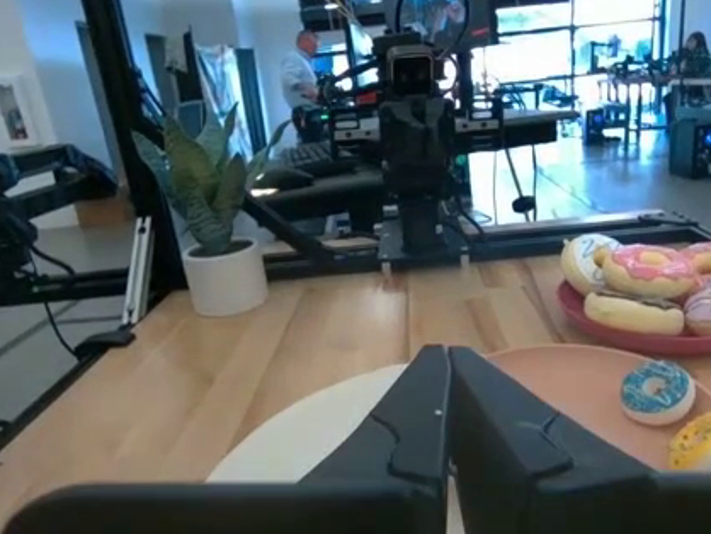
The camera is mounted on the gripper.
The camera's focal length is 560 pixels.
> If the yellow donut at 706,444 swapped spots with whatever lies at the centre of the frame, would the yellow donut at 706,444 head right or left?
left
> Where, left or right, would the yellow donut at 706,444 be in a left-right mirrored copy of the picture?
left
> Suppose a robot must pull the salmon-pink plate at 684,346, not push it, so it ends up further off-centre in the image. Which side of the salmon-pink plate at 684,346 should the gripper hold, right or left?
right
